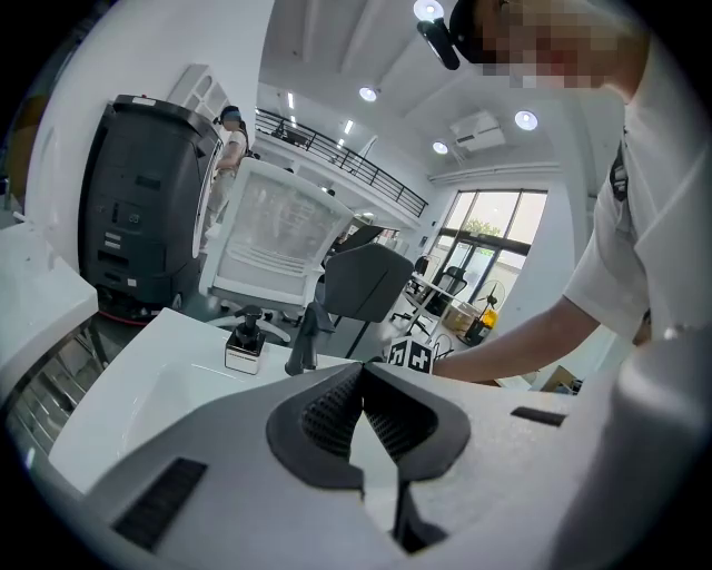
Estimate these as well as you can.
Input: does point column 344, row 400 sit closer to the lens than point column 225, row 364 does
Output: Yes
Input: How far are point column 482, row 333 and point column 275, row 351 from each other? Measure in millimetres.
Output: 4098
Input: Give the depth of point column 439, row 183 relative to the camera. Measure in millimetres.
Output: 5346
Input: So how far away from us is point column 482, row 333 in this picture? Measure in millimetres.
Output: 3088
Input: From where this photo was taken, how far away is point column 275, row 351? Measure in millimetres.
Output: 368
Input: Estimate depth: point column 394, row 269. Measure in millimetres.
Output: 757
